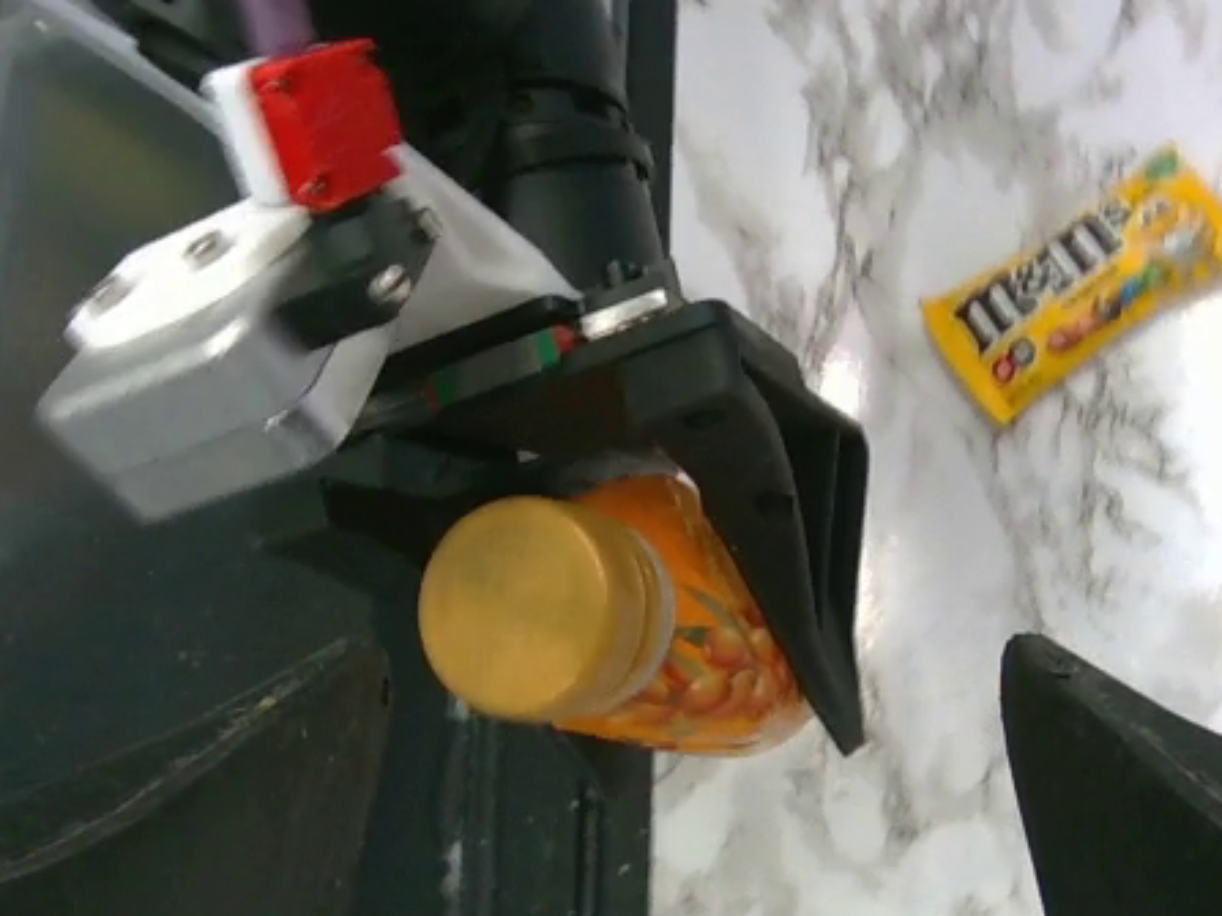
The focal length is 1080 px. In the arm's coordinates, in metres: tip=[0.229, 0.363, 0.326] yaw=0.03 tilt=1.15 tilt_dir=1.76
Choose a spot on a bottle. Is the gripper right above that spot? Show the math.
Bottle: pixel (591, 613)
Spot straight below the gripper: (984, 751)
Gap right in the image ≈ -0.028 m
Gap up in the image ≈ 0.013 m
Image right, in the arm's axes = (cos(yaw), sin(yaw)) = (cos(0.03), sin(0.03)) = (1.000, 0.030)
Image up, in the arm's axes = (-sin(yaw), cos(yaw)) = (-0.030, 1.000)
Move = gap right * image right + gap up * image up = -0.028 * (1.000, 0.030) + 0.013 * (-0.030, 1.000) = (-0.028, 0.012) m
Goal = tip + move = (0.229, 0.363) + (-0.028, 0.012) = (0.201, 0.375) m
Length of the move = sqrt((-0.028)^2 + 0.012^2) = 0.030 m
Lined up (within 0.02 m)? 0.030 >= 0.02, so no
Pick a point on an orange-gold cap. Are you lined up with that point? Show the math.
Orange-gold cap: pixel (537, 583)
Spot straight below the gripper: (984, 751)
Gap right in the image ≈ -0.038 m
Gap up in the image ≈ 0.018 m
Image right, in the arm's axes = (cos(yaw), sin(yaw)) = (cos(0.03), sin(0.03)) = (1.000, 0.030)
Image up, in the arm's axes = (-sin(yaw), cos(yaw)) = (-0.030, 1.000)
Move = gap right * image right + gap up * image up = -0.038 * (1.000, 0.030) + 0.018 * (-0.030, 1.000) = (-0.039, 0.017) m
Goal = tip + move = (0.229, 0.363) + (-0.039, 0.017) = (0.190, 0.380) m
Length of the move = sqrt((-0.039)^2 + 0.017^2) = 0.043 m
Lined up (within 0.02 m)? 0.043 >= 0.02, so no
